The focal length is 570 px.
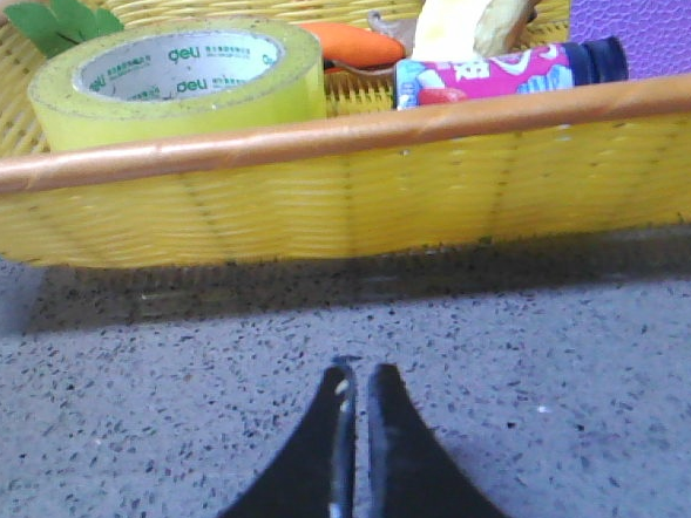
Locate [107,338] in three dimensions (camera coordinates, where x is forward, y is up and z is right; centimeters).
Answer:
(19.0, -2.6, -7.8)

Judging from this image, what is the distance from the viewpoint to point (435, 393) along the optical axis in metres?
0.165

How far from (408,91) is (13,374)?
0.526 ft

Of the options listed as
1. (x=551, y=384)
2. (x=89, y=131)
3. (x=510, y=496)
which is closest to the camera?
(x=510, y=496)

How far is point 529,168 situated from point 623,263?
66 millimetres

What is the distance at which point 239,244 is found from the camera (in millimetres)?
185

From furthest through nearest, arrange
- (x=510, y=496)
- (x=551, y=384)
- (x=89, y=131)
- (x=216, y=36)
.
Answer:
(x=216, y=36)
(x=89, y=131)
(x=551, y=384)
(x=510, y=496)

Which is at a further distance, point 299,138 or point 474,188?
point 474,188

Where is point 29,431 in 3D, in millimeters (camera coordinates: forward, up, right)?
(164, -48, -88)

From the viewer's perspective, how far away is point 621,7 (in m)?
0.258

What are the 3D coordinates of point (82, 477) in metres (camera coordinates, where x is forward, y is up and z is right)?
(0.153, -0.057, -0.068)

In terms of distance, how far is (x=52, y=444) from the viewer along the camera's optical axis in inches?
6.31

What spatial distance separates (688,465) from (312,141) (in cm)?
12.3

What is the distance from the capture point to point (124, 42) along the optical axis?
0.252 metres

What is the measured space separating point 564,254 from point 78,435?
0.544 feet

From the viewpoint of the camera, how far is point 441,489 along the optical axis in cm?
7.2

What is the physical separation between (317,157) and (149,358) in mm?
86

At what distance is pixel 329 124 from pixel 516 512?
10.5cm

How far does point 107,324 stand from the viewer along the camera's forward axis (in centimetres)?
19.6

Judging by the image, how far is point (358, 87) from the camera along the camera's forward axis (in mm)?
325

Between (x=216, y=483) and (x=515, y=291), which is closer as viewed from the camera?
(x=216, y=483)

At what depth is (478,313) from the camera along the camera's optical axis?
187mm

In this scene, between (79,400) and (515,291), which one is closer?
(79,400)
